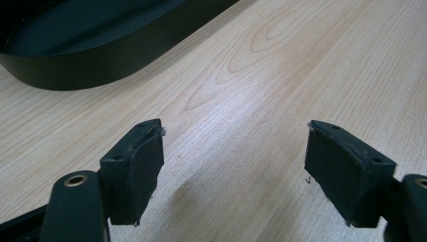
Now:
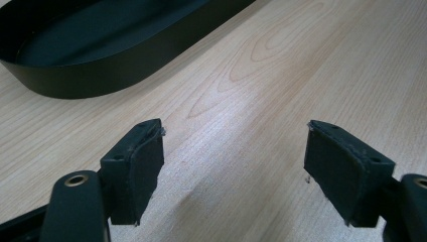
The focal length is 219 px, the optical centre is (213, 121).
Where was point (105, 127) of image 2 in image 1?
[98, 120]
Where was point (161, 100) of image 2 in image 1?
[157, 92]
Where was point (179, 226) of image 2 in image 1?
[175, 223]
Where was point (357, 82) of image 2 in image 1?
[360, 74]
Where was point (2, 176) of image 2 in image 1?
out of view
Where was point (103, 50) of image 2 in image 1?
[96, 40]
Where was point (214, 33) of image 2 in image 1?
[212, 22]
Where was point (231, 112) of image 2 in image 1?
[229, 105]
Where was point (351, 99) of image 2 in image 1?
[355, 91]
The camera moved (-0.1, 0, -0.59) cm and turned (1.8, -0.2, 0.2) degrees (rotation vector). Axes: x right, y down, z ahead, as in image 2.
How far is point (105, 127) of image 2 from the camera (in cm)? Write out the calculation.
Same point in image 1: (98, 120)
Lens distortion: small
Without the rotation = (98, 120) rotated by (-1.8, 0.2, -0.2) degrees = (99, 127)
Parallax in x = 99 - 105 = -6 px, too small to triangulate
Estimated depth ≈ 14.8 cm
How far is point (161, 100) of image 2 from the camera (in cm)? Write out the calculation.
Same point in image 1: (157, 92)
Lens distortion: small
Without the rotation = (157, 92) rotated by (-1.8, 0.2, -0.2) degrees = (158, 99)
Parallax in x = 158 - 161 = -3 px, too small to triangulate
Estimated depth ≈ 16.1 cm
